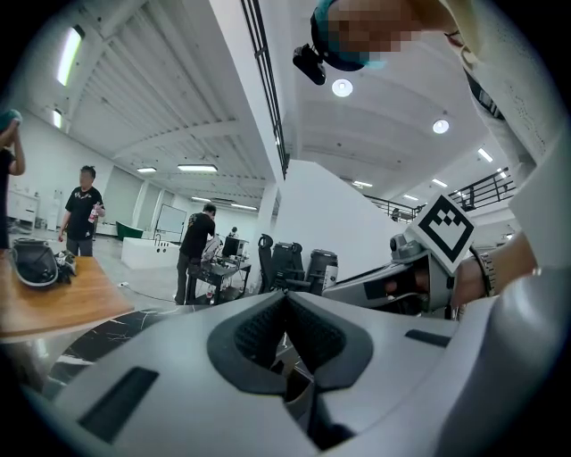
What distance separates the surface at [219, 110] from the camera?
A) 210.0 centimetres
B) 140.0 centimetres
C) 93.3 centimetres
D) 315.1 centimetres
B
